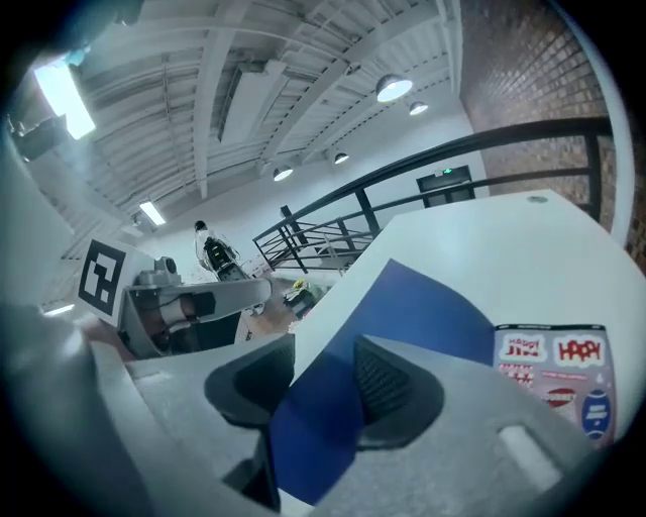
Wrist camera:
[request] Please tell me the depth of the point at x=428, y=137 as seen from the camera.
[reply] 3.60 m
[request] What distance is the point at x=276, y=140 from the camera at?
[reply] 3.05 m
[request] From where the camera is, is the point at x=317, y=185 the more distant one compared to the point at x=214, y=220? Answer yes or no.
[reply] yes
